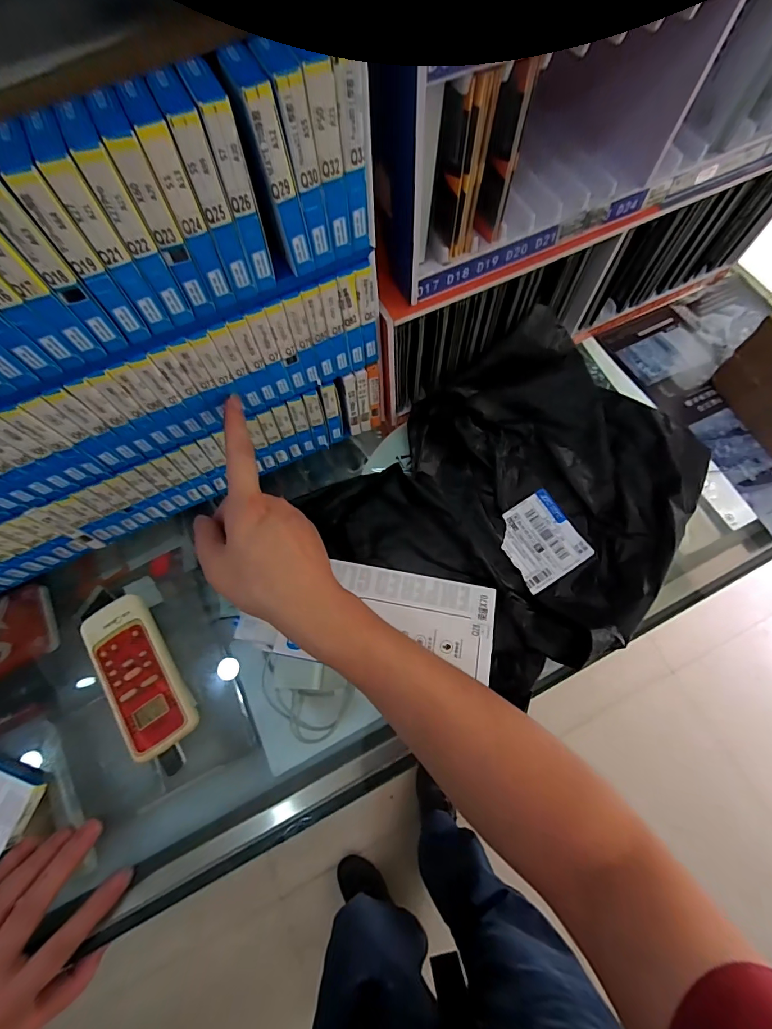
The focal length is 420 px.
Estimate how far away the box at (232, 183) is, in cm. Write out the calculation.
Edges: (192, 60), (275, 284)
Real span ≈ 12.1 cm
Span in pixels = √((275 - 192)² + (284 - 60)²) = 239 px
Distance = focal length × real span / span in pixels = 420 × 12.1 / 239 = 21.3 cm
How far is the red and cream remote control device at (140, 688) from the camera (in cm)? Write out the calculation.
Edges: (109, 602), (176, 747)
Real span ≈ 13.7 cm
Span in pixels = √((176 - 109)² + (747 - 602)²) = 160 px
Distance = focal length × real span / span in pixels = 420 × 13.7 / 160 = 36.0 cm
